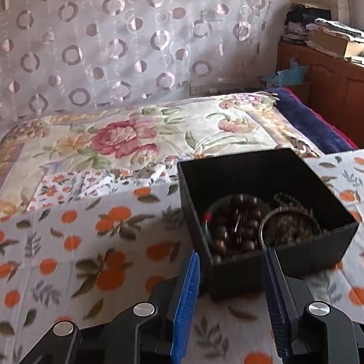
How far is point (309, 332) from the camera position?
0.06 m

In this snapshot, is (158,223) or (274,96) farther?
(274,96)

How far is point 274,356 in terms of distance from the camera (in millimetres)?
160

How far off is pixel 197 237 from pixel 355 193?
8.82 inches

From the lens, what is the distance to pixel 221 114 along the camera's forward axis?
3.835 feet

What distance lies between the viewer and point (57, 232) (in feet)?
0.93

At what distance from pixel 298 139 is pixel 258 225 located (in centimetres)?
76.7

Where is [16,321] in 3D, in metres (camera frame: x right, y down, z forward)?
(-0.160, 0.123, 0.193)

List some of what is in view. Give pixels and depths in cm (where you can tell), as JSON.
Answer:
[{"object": "black box", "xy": [325, 243], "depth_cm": 18.4}, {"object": "brown wooden bead bracelet", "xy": [238, 227]}, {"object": "orange-print bedspread", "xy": [91, 239], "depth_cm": 27.2}]

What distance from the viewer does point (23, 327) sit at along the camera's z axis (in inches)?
7.42

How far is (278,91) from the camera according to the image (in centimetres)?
133.3

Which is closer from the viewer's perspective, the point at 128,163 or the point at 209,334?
the point at 209,334

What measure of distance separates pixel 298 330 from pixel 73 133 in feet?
3.95

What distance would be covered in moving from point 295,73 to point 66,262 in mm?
1882

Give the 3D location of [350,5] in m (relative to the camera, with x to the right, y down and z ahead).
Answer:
(1.228, -1.419, 1.473)

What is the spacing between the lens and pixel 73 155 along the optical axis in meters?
0.97

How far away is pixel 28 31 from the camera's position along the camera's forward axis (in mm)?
1473

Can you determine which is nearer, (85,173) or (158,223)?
(158,223)
